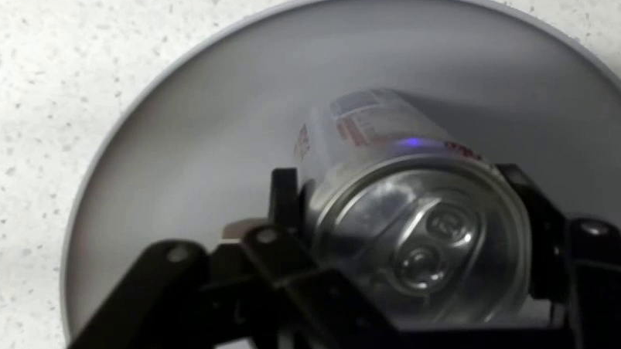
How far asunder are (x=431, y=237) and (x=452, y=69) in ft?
0.339

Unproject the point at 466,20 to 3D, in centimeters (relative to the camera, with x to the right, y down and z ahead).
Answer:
(5.9, -5.9, 21.4)

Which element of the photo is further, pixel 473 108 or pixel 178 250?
pixel 473 108

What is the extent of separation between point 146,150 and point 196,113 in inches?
0.99

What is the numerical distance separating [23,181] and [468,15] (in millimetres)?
193

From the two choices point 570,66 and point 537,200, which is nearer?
point 537,200

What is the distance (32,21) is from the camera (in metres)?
0.215

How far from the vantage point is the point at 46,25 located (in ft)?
0.706

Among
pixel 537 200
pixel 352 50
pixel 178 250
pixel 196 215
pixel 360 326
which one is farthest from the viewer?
pixel 196 215

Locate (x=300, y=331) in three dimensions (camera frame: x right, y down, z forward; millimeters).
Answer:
(-2, 26, 95)

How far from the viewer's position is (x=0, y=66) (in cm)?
21.9

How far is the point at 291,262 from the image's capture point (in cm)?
11.2

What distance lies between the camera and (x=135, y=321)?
9.6cm

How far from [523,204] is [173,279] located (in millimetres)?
88

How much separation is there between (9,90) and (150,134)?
0.061 meters

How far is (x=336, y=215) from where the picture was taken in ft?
0.471

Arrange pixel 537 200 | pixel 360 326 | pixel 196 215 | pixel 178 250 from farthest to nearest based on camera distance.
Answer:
pixel 196 215
pixel 537 200
pixel 178 250
pixel 360 326

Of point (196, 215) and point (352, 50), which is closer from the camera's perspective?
point (352, 50)

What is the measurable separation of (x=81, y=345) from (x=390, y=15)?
6.48 inches

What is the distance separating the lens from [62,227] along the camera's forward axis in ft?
0.795

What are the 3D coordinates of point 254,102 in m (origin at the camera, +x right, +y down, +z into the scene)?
(-0.023, -0.029, 0.225)

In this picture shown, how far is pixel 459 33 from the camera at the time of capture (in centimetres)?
21.8

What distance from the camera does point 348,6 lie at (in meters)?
0.209
